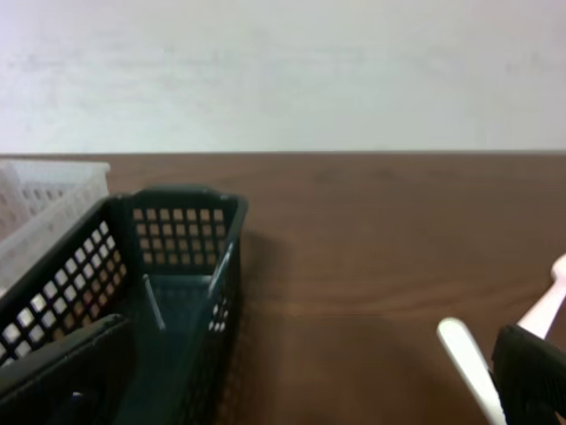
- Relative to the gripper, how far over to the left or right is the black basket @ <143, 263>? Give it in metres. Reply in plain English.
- To line the gripper up with the black basket @ <143, 263>, it needs to move 0.158 m to the left.
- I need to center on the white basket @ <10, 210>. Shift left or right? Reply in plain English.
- Relative to the end effector, the white basket @ <10, 210> falls on the left.
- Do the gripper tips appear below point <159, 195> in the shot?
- Yes.
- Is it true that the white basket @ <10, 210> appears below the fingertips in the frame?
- No.
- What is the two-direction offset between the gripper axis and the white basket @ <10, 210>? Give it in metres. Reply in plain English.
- In gripper coordinates, pointing the fingers straight at the white basket @ <10, 210> calls for a shift of 0.296 m to the left and 0.082 m down.
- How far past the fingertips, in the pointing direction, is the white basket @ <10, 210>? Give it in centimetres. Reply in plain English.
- The along-axis distance from the fingertips to the white basket @ <10, 210> works out to 26.3 cm.
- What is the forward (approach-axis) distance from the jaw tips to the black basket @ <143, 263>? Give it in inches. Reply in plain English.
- Along where the gripper points, the separation between its tips and the black basket @ <143, 263> is 9.0 in.
